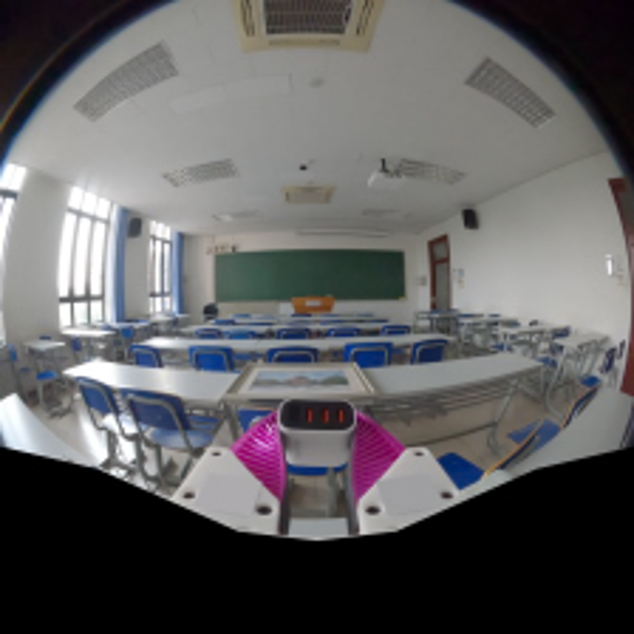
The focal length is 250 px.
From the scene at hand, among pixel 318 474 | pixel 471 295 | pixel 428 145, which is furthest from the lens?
pixel 471 295

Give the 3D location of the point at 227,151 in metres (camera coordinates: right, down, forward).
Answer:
(-1.138, -2.092, 2.477)

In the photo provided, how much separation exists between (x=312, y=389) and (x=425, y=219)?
233.71 inches

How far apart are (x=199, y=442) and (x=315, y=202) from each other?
4.68 metres

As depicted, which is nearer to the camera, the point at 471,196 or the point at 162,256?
the point at 471,196

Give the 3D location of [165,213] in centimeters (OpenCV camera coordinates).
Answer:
(-328.0, -221.2, 426.7)

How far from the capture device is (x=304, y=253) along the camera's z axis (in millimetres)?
6944

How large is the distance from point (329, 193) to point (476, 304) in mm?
3821

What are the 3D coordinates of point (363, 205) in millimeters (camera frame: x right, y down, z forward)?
(977, -2343, 4815)

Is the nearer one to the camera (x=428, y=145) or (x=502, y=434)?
(x=502, y=434)

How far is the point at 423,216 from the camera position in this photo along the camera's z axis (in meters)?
5.30

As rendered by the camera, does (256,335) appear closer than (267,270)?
Yes

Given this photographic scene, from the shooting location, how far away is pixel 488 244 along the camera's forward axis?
12.979ft

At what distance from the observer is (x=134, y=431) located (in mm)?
1005

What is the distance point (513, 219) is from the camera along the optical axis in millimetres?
3057

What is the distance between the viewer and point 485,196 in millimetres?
3483

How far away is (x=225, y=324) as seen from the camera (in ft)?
11.73

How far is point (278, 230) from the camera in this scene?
666.9 centimetres

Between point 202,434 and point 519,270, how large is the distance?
4.85 meters

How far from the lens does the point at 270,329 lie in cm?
282.8

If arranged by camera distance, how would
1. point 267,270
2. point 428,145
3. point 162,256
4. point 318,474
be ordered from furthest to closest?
point 267,270, point 162,256, point 428,145, point 318,474

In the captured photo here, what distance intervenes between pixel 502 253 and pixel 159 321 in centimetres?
682.7

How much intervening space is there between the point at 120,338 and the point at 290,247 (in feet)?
16.76
